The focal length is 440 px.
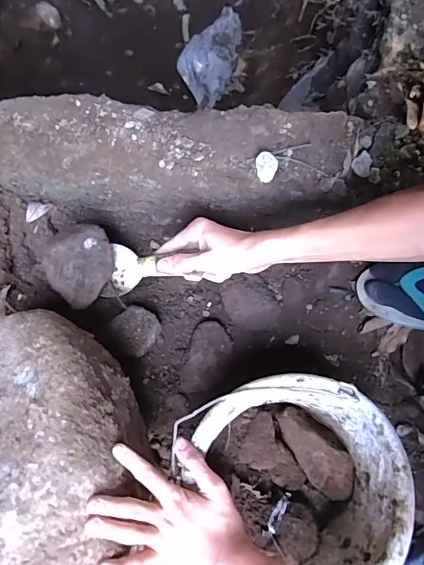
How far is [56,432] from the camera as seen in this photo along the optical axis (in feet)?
1.289

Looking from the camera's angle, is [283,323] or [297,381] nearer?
[297,381]

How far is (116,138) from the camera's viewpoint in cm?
55.7

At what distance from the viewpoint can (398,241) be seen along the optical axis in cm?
43.9

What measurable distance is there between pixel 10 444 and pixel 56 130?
1.248 ft

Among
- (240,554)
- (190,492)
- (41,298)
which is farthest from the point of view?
(41,298)

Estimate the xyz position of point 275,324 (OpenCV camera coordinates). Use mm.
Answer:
(96, 64, 660)

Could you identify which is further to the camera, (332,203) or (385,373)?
(385,373)

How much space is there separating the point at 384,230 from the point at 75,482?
1.230 ft

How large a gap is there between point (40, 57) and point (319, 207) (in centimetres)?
138.6

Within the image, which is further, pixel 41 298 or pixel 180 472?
pixel 41 298

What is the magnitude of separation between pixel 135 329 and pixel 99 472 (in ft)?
0.776

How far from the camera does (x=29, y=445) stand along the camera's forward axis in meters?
0.393

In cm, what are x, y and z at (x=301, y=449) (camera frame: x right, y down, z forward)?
(11.4, 21.3, 55.7)

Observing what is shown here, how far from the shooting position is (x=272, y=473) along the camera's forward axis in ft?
1.816

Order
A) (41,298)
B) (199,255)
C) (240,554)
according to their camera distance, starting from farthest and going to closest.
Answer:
(41,298), (199,255), (240,554)

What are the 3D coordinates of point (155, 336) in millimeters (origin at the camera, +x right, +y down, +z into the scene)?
(-80, 76, 613)

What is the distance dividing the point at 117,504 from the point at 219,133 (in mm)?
435

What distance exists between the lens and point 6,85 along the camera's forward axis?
54.91 inches

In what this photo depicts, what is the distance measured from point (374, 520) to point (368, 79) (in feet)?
1.982

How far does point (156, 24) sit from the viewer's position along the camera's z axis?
1619mm

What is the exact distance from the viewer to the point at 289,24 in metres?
1.370

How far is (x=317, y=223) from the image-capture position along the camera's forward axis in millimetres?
481
